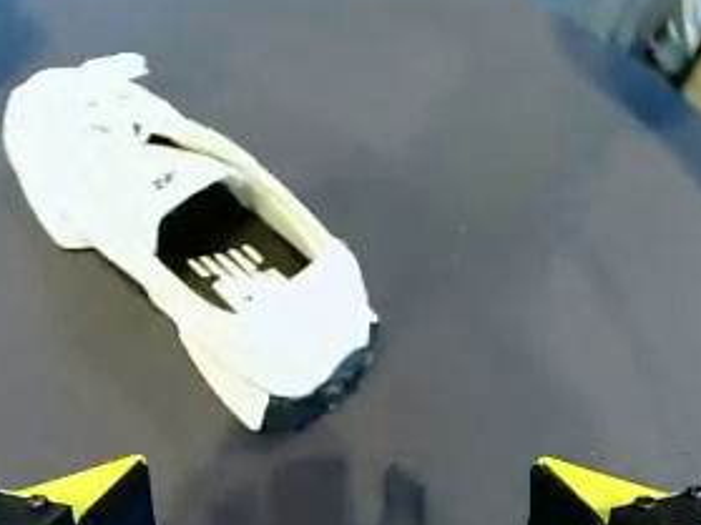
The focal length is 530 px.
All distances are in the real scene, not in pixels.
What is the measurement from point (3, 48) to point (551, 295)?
0.498 meters

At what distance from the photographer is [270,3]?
0.409m

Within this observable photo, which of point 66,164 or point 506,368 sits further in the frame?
point 506,368

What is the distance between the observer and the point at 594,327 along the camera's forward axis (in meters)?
0.306

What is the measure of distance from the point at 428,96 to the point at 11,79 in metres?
0.348

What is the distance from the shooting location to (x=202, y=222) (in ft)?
0.868

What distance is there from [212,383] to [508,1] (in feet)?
1.331

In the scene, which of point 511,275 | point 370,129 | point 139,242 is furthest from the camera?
point 370,129

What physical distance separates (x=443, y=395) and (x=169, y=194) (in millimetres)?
178

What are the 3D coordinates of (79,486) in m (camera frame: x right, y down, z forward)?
(-0.048, 0.040, 0.080)

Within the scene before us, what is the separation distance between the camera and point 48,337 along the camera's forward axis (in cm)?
28.3

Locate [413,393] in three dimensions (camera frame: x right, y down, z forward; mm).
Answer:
(34, 72, 284)

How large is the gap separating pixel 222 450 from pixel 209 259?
101 millimetres

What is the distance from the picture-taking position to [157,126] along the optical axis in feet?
0.802

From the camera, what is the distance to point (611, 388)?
0.952ft

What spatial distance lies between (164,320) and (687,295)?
34.5cm

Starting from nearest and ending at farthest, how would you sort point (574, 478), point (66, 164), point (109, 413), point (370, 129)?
point (574, 478)
point (66, 164)
point (109, 413)
point (370, 129)

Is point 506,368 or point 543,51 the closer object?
point 506,368

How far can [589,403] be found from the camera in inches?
11.27

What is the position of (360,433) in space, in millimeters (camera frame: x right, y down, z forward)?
(5, 91, 273)

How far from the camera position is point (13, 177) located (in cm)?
32.8

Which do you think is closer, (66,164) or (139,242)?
(139,242)

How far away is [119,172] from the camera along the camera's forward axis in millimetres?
226
